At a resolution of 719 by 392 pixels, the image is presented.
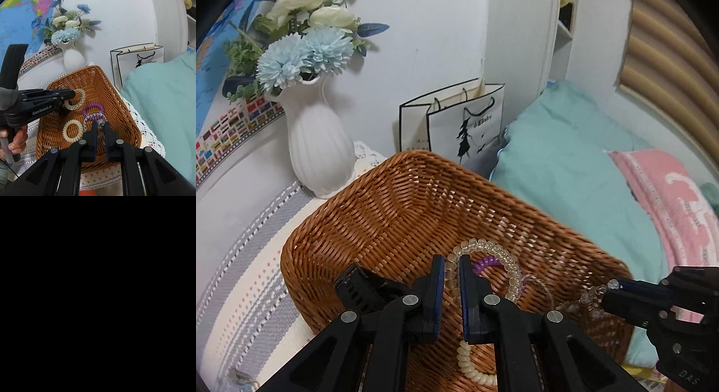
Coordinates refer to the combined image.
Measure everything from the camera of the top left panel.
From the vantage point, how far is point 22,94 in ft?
0.422

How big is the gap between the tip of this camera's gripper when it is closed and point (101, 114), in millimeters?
73

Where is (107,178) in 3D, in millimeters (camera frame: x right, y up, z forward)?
(17, -151, 124)

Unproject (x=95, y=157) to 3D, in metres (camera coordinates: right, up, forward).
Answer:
(-0.003, -0.050, 0.067)

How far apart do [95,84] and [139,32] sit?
0.448 metres

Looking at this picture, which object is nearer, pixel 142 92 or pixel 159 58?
pixel 142 92

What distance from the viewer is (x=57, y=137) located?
19.2 cm

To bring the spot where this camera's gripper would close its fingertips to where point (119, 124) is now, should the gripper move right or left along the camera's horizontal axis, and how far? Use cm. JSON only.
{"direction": "right", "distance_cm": 3.3}

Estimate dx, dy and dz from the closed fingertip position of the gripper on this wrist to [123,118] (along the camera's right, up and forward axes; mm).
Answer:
(37, 6, 17)

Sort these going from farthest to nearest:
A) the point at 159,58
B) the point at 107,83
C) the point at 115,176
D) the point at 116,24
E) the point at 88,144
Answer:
1. the point at 159,58
2. the point at 116,24
3. the point at 107,83
4. the point at 115,176
5. the point at 88,144

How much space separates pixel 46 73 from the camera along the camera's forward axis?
1.458 ft

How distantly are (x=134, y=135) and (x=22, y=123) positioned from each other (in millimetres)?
148

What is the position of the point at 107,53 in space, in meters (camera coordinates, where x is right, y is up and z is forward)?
(0.050, 0.247, 0.467)

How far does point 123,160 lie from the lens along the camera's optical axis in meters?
0.057

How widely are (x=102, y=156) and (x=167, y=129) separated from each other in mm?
160

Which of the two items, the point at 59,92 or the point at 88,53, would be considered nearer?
the point at 59,92

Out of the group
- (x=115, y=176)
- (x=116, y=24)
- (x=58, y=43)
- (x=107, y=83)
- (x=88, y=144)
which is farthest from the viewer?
(x=116, y=24)

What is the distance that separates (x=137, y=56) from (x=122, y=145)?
0.447 metres

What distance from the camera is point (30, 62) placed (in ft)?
1.218

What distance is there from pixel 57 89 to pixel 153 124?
1.018 ft

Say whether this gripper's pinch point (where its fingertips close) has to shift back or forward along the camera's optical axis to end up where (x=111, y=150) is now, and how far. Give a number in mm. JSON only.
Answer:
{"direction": "back", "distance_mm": 56}

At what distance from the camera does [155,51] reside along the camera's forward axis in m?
0.386

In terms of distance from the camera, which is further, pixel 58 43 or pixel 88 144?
pixel 58 43

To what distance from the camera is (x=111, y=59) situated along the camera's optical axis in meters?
0.478

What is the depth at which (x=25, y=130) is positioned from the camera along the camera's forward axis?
0.388 feet

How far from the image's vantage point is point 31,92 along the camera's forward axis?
0.485 ft

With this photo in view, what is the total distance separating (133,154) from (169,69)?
0.375 m
